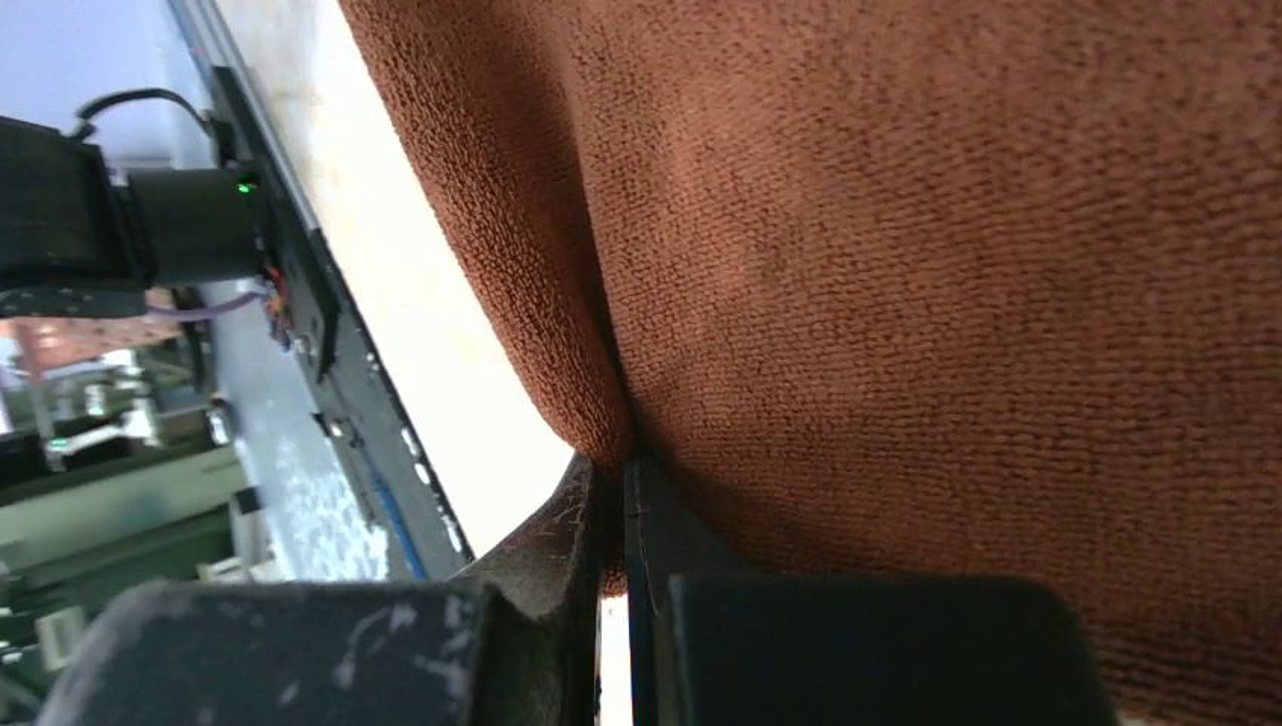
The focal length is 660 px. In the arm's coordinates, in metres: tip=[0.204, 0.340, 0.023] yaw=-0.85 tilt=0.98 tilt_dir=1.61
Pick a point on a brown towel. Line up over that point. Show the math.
Brown towel: pixel (865, 238)
Spot straight below the gripper: (624, 457)
Error right in the picture: about 0.057 m
Error up in the picture: about 0.055 m
Picture right, in the arm's axes = (cos(yaw), sin(yaw)) = (cos(-0.85), sin(-0.85)) = (0.660, -0.751)
Picture up, in the arm's axes = (-sin(yaw), cos(yaw)) = (0.751, 0.660)
Move = error right * picture right + error up * picture up = 0.057 * (0.660, -0.751) + 0.055 * (0.751, 0.660) = (0.079, -0.007) m
Goal = tip + move = (0.204, 0.340) + (0.079, -0.007) = (0.283, 0.333) m
Length of the move = sqrt(0.079^2 + (-0.007)^2) = 0.079 m
Lined up to begin with (within 0.02 m)? 0.079 >= 0.02, so no
